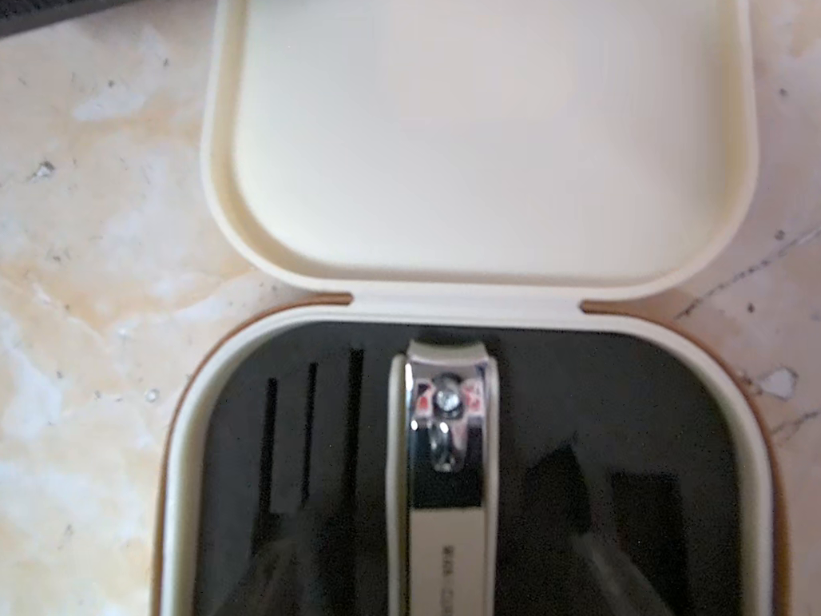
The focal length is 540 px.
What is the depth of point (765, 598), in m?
0.095
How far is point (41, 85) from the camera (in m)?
0.126
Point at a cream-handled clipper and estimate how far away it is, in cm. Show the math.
Pixel: (443, 418)
Endpoints: (389, 555), (494, 556)
Span in pixels = √((494 − 389)² + (556 − 555)²) = 105 px
Real span ≈ 1.9 cm
Distance from the camera = focal length × real span / span in pixels = 540 × 1.9 / 105 = 9.8 cm
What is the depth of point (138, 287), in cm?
12.1
